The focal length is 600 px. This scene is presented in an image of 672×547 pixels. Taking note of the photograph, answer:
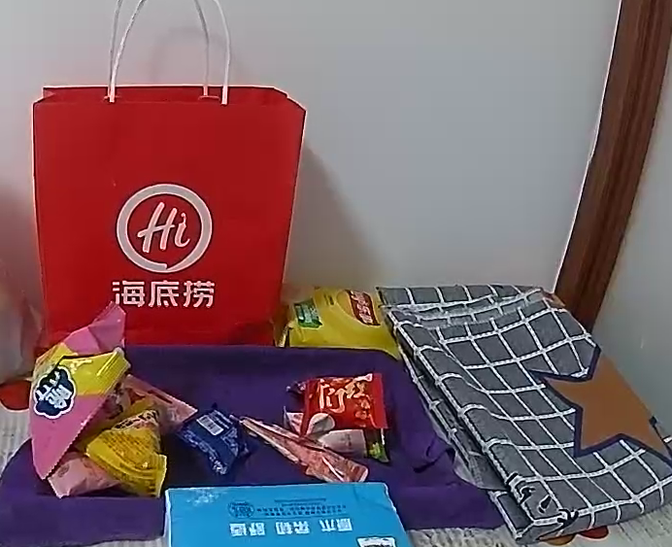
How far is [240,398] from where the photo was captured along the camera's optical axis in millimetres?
543

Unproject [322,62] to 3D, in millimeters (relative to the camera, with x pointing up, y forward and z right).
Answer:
(231, 622, -9)

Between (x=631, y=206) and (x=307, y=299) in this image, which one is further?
(x=631, y=206)

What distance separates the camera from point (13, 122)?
531mm

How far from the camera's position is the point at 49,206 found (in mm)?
467

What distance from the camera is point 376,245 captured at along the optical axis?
0.73m

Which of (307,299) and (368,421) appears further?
(307,299)

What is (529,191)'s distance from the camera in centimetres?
77.8

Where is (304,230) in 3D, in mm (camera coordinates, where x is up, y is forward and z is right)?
(50, 693, -36)

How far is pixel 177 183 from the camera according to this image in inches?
19.54

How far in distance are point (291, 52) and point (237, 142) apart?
0.17 meters

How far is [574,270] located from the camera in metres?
0.82

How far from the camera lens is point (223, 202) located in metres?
0.52

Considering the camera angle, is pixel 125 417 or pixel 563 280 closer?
pixel 125 417

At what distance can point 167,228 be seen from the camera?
51.2 cm

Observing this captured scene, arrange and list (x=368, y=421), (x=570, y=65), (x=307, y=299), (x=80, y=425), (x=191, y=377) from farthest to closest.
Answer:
1. (x=570, y=65)
2. (x=307, y=299)
3. (x=191, y=377)
4. (x=368, y=421)
5. (x=80, y=425)

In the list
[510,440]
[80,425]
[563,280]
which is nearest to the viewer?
[80,425]

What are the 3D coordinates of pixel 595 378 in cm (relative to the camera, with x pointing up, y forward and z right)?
(-10.6, 63.8, 30.2)

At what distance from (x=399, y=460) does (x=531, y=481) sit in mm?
117

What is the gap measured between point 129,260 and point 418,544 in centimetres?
34.5

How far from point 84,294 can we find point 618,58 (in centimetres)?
72.2

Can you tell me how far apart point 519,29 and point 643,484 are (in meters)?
0.53

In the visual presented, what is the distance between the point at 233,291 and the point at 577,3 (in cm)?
57.8
